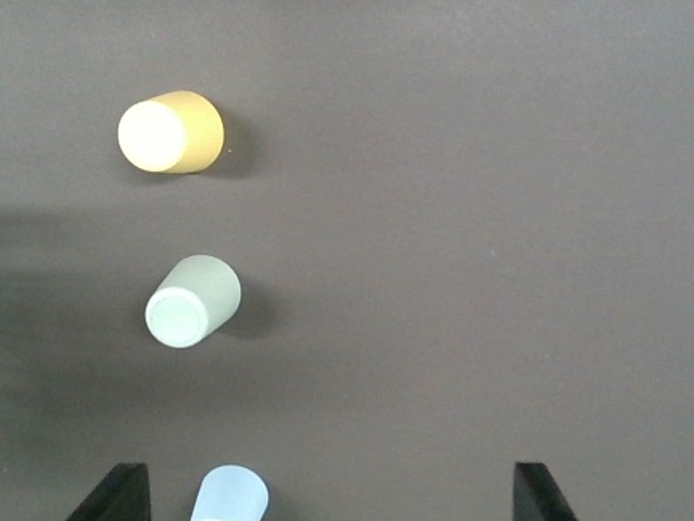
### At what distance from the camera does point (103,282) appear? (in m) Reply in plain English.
Approximately 0.634 m.

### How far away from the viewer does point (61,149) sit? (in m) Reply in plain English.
Its depth is about 0.602 m.

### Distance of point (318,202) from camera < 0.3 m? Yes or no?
No.

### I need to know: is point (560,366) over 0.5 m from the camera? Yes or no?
Yes.

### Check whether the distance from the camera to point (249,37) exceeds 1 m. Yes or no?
No.

